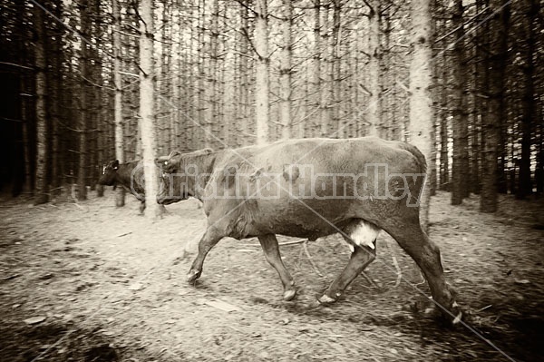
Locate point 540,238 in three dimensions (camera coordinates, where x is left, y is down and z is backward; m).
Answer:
(-6.18, 1.31, -7.06)

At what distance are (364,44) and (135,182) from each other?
45.8 feet

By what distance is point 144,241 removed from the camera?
7402 millimetres

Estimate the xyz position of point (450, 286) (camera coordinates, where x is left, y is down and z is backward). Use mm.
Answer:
(-2755, 1626, -4754)

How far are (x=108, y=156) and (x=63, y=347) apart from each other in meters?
24.0

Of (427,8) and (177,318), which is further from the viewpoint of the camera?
(427,8)

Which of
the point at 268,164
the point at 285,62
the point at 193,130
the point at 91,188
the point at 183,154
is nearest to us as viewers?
the point at 268,164

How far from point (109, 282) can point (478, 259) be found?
267 inches

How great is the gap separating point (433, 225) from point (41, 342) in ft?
27.9

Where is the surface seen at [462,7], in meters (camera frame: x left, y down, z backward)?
(-6.25, -5.67, -10.07)

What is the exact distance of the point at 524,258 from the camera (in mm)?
5980

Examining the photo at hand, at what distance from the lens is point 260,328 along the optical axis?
3.89m

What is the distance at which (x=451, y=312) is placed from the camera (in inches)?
156

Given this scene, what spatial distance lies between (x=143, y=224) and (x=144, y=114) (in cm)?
317

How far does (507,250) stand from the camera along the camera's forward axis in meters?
6.38

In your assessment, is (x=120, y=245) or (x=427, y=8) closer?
(x=427, y=8)

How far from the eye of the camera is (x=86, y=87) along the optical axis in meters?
15.6

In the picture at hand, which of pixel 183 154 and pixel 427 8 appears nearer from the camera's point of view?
pixel 427 8

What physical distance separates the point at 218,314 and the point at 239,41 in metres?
15.4

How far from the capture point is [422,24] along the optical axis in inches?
206

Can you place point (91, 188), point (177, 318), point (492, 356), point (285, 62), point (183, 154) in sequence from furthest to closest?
point (91, 188), point (285, 62), point (183, 154), point (177, 318), point (492, 356)

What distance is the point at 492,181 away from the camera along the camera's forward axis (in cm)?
996

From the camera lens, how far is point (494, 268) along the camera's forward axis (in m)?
5.65
